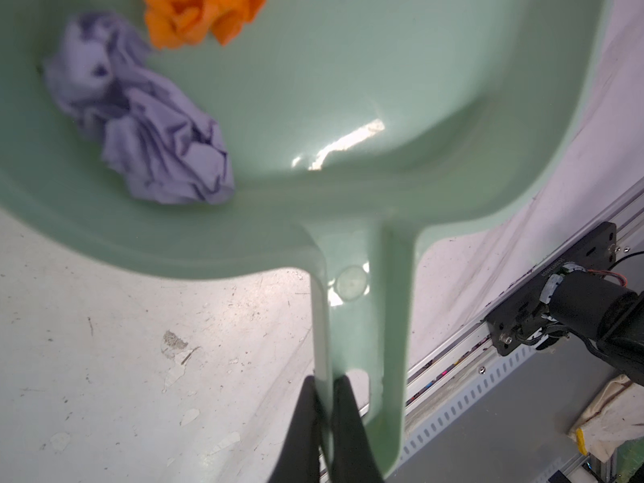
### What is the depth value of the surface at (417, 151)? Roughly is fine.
9 centimeters

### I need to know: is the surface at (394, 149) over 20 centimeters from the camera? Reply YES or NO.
NO

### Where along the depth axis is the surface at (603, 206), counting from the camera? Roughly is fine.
32 centimeters

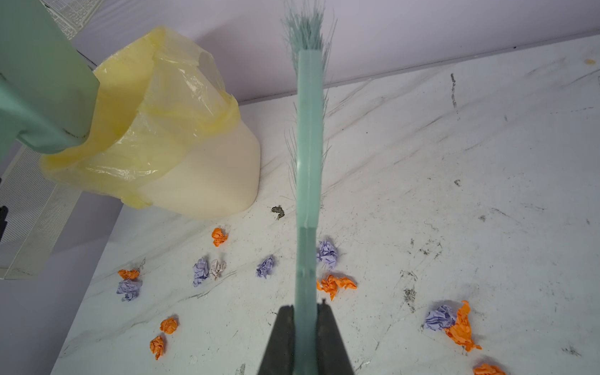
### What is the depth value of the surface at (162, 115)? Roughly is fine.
30 centimeters

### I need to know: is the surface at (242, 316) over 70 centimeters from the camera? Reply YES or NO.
NO

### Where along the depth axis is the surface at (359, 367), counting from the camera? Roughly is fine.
33 centimeters

